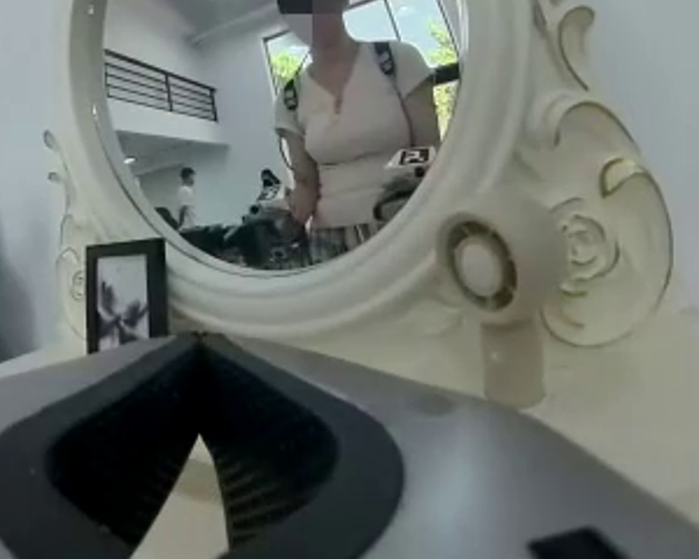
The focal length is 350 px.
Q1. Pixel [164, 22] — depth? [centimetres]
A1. Looks like 33.0 centimetres.

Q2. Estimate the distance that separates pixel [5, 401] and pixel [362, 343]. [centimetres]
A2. It's about 28.2 centimetres.

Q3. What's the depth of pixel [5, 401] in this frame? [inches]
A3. About 2.1 inches from the camera.

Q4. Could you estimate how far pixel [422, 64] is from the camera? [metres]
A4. Its depth is about 0.299 metres.

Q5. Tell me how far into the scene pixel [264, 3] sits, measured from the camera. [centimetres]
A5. About 31.9 centimetres from the camera.

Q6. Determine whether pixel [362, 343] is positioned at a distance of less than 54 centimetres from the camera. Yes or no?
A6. Yes

